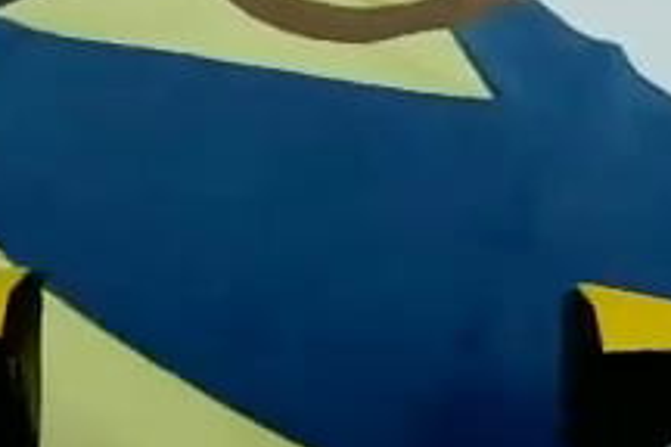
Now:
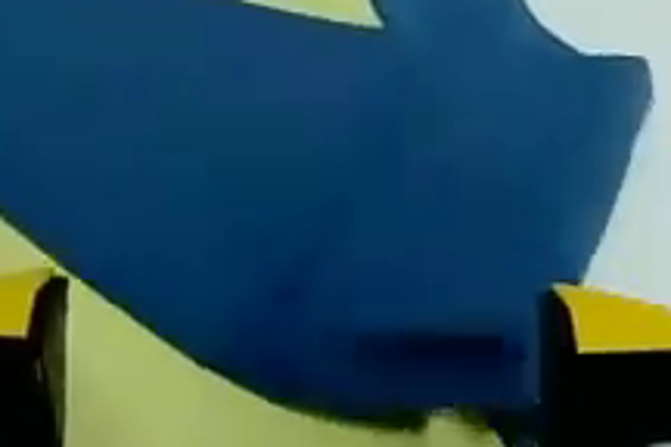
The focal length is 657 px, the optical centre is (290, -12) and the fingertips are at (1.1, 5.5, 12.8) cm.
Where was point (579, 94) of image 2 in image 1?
out of view
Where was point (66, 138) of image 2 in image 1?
[175, 251]
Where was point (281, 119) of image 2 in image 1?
[403, 213]
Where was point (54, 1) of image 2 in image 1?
[134, 89]
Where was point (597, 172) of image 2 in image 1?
out of view
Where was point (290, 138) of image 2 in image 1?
[416, 233]
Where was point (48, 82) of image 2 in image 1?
[144, 188]
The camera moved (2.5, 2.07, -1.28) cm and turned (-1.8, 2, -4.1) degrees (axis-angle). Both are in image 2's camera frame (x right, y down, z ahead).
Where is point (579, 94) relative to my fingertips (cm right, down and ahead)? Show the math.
In image 1: out of view, so can't triangulate
Estimated depth ≈ 19.9 cm
Right of the camera ≈ 9.5 cm
Down from the camera ≈ 3.5 cm
Offset = (right, down, depth) - fingertips = (9.5, 3.5, 19.9) - (1.1, 5.5, 12.8) = (8.4, -2.0, 7.1) cm
Between the fingers? no
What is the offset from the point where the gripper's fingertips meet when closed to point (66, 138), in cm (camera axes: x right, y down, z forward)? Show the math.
In image 1: (175, 251)
Lens distortion: too large to triangulate
Estimated depth ≈ 18.3 cm
Right of the camera ≈ -6.6 cm
Down from the camera ≈ 4.4 cm
Offset = (right, down, depth) - fingertips = (-6.6, 4.4, 18.3) - (1.1, 5.5, 12.8) = (-7.7, -1.1, 5.5) cm
Between the fingers? no
